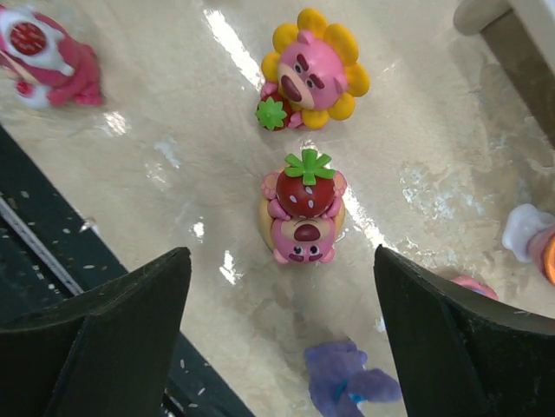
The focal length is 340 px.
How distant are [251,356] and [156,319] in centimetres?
13.7

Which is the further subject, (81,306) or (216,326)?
(216,326)

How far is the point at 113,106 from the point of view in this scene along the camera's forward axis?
8.20 inches

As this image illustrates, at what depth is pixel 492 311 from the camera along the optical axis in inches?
3.08

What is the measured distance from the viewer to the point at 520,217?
23.1cm

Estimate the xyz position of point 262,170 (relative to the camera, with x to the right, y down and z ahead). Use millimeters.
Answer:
(-14, -28, 219)

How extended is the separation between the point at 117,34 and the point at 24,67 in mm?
64

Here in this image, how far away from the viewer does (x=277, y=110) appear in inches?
7.41

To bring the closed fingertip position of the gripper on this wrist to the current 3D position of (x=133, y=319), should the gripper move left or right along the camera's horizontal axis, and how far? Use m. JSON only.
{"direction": "left", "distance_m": 0.041}

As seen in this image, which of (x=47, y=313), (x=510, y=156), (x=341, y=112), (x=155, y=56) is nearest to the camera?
(x=47, y=313)

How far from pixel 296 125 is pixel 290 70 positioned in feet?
0.113

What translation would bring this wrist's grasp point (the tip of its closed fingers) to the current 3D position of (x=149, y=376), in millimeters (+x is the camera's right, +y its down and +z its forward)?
(-41, 33, -44)

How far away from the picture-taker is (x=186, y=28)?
8.13 inches

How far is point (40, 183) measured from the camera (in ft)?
0.693

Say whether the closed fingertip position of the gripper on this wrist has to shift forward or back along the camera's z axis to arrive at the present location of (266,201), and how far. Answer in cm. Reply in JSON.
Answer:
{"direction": "forward", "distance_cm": 4.9}

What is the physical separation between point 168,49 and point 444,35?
175mm

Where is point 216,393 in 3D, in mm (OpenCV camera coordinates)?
(-47, 124, 233)

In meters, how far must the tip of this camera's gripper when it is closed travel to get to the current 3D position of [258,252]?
0.076

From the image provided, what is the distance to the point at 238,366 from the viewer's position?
0.758 feet

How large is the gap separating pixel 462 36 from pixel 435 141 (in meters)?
0.069

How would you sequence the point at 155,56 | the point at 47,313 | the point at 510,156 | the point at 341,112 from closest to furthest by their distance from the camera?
the point at 47,313, the point at 341,112, the point at 155,56, the point at 510,156

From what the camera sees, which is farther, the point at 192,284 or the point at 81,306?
the point at 192,284

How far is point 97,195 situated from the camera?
213 mm

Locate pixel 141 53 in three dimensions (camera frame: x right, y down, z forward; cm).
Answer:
(-8.7, -9.8, 20.6)

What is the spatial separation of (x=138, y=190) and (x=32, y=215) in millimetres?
69

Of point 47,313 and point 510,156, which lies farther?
point 510,156

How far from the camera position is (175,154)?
8.42 inches
